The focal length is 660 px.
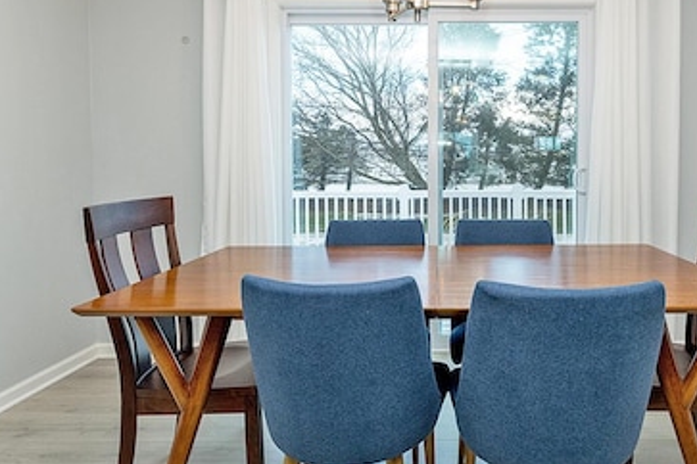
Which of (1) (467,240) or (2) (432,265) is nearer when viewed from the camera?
(2) (432,265)

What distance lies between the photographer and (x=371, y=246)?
108 inches

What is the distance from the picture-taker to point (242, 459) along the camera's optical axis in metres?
2.58

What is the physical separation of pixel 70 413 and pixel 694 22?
3.79 m

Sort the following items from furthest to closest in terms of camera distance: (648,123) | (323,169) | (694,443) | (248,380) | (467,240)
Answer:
(323,169)
(648,123)
(467,240)
(248,380)
(694,443)

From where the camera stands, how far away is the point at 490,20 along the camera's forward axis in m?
3.74

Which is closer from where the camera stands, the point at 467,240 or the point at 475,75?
the point at 467,240

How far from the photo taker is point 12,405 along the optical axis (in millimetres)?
3321

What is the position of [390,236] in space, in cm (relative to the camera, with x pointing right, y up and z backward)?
(19, -2, -285)

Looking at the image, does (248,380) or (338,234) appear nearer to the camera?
(248,380)

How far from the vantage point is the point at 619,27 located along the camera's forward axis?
11.2ft

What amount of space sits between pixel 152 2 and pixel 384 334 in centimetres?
315

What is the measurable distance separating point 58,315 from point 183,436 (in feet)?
7.17

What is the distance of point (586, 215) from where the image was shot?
3.57 meters

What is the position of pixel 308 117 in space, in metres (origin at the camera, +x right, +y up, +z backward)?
(-0.23, 0.69, -4.03)

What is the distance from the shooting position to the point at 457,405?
5.19ft

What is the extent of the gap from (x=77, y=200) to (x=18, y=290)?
691 millimetres

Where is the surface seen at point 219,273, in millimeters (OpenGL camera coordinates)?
(-401, -132, -2188)

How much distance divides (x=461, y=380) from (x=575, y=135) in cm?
264

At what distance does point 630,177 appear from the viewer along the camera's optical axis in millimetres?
3436

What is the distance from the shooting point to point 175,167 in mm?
4003

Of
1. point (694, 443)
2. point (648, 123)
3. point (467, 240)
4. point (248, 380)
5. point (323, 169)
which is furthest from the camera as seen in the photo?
point (323, 169)

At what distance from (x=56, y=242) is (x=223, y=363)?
6.16 feet
